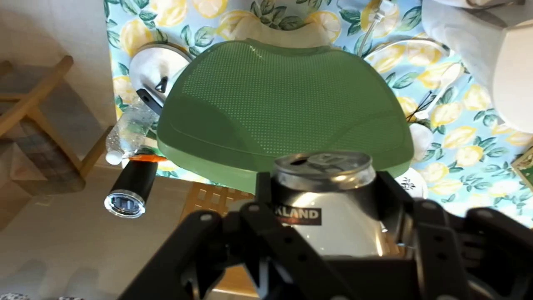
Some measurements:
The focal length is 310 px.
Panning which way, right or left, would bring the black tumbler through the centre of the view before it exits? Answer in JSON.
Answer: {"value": "left"}
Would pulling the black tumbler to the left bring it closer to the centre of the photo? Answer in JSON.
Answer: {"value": "no"}
